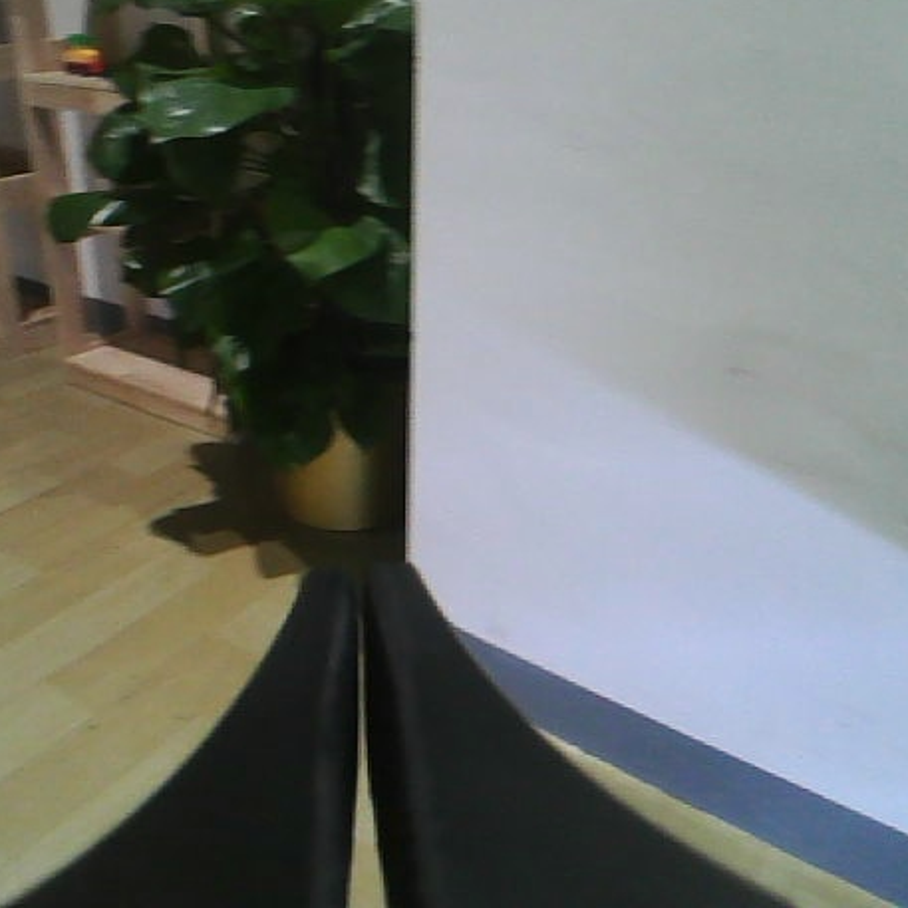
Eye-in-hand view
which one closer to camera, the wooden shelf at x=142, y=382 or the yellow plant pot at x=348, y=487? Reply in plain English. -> That's the yellow plant pot.
